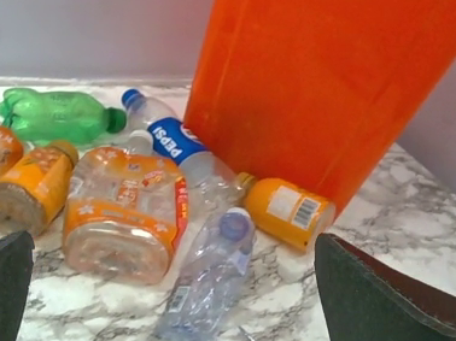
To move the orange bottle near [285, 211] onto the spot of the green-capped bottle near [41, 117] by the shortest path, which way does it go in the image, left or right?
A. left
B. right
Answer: A
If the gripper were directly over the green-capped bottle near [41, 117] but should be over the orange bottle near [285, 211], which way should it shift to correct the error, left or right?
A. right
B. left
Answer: A
